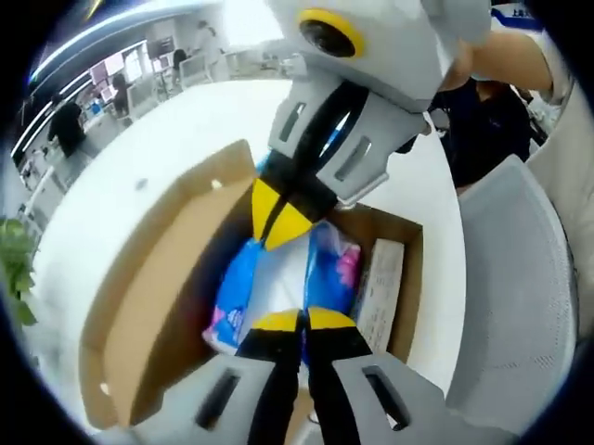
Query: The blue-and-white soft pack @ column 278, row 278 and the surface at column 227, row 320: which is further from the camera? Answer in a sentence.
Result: Of the blue-and-white soft pack @ column 278, row 278 and the surface at column 227, row 320, the more remote from the camera is the blue-and-white soft pack @ column 278, row 278.
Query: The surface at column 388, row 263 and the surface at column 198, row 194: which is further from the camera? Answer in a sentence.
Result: Of the surface at column 388, row 263 and the surface at column 198, row 194, the more remote from the camera is the surface at column 198, row 194.
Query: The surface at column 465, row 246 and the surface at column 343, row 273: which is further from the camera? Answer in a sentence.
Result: Of the surface at column 465, row 246 and the surface at column 343, row 273, the more remote from the camera is the surface at column 465, row 246.
